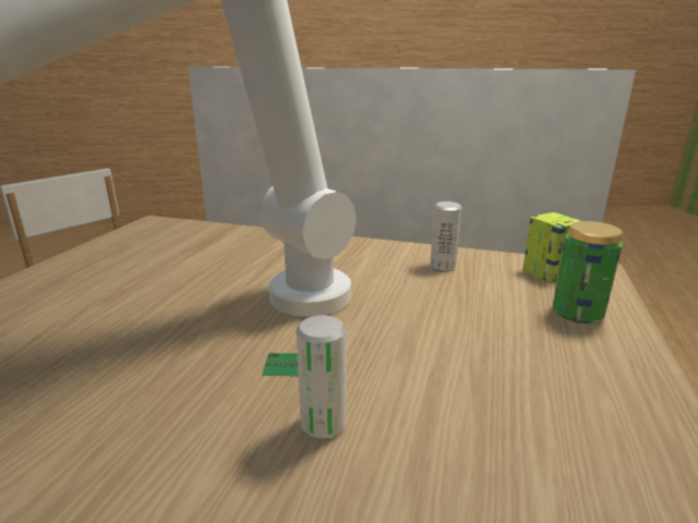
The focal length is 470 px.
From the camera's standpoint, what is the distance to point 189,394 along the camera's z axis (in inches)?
23.85

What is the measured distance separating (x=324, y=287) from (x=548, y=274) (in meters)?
0.437

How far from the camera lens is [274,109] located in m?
0.657

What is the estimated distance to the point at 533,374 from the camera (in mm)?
647

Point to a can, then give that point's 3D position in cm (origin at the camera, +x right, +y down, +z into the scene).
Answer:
(322, 376), at (-2.8, 12.0, 49.7)

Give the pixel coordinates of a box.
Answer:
[545, 245]

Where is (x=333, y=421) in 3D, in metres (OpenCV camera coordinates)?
(-0.017, 0.176, 0.524)

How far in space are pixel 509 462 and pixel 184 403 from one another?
0.387 metres

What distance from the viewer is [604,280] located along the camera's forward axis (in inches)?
28.99

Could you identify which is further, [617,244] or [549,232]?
[549,232]

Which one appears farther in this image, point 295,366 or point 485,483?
point 295,366

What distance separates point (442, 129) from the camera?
1.276 metres

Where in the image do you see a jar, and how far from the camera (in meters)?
[587,271], 0.734 meters

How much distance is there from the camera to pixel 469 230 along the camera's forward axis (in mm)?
1359

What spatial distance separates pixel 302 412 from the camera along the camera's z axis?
1.739 ft

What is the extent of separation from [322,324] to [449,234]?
490 millimetres

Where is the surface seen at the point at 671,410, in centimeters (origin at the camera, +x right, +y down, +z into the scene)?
(39.4, 18.2, 58.1)

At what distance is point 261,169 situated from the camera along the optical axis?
1476 millimetres

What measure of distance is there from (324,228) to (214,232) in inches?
20.69

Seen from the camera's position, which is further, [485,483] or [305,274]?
[305,274]
